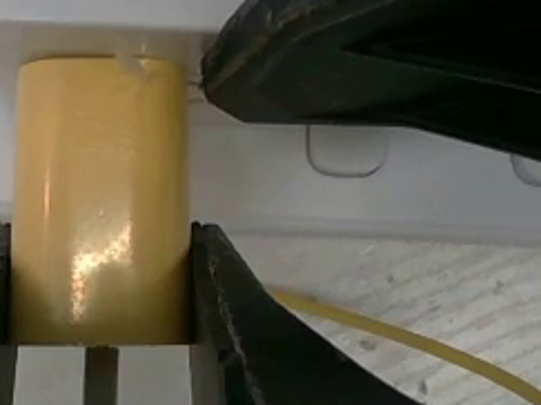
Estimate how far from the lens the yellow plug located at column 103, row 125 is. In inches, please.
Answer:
5
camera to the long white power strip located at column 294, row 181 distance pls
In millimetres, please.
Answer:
185
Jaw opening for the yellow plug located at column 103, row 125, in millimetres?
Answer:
25
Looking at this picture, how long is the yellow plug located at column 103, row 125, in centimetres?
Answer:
4
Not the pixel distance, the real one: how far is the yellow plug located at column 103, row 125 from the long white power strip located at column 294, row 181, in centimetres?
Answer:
7
